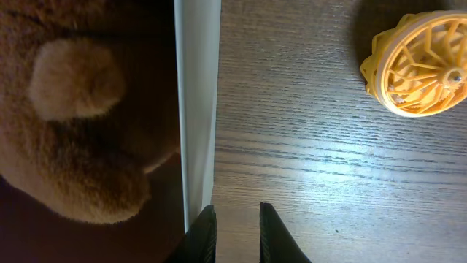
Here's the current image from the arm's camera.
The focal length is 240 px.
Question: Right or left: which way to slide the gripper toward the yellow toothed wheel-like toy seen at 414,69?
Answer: Right.

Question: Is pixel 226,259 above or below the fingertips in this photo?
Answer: Pixel 226,259 appears below the fingertips in the photo.

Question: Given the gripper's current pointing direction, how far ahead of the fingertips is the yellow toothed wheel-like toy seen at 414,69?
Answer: Roughly 4.5 cm ahead of the tips.

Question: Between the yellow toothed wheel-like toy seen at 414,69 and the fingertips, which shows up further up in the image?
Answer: In the image, the yellow toothed wheel-like toy seen at 414,69 appears further up.

